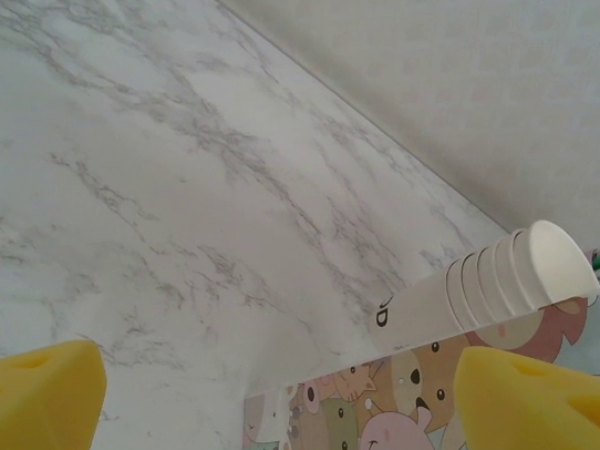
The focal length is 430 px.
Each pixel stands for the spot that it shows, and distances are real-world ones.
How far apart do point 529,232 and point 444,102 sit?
0.34 metres

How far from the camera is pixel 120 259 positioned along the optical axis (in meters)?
0.33

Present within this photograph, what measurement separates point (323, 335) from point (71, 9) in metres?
0.40

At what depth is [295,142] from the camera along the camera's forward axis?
0.52 meters

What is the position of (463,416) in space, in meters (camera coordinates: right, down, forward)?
(0.035, 0.041, 0.094)

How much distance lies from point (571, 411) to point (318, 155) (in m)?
0.48

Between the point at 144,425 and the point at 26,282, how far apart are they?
12.8 cm

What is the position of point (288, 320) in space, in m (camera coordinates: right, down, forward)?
(-0.011, 0.089, 0.400)

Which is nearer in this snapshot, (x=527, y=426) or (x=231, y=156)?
(x=527, y=426)

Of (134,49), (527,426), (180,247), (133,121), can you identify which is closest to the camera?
(527,426)

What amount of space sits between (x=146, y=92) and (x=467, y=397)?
0.41 m

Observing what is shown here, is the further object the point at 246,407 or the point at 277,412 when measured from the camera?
the point at 246,407

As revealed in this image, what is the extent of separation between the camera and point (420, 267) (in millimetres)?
556

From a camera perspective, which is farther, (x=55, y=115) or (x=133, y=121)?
(x=133, y=121)

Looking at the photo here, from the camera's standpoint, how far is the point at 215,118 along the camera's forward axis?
1.504 feet

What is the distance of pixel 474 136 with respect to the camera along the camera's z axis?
655 millimetres

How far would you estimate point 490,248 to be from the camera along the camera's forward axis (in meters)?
0.36

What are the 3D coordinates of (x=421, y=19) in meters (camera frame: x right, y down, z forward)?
(0.149, -0.254, 0.543)

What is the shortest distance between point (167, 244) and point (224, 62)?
0.25 m

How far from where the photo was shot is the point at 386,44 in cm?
57.8

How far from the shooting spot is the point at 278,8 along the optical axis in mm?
572

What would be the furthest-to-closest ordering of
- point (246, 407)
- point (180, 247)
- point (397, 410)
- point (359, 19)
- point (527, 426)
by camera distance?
point (359, 19), point (180, 247), point (246, 407), point (397, 410), point (527, 426)

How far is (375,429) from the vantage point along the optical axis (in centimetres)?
22.2
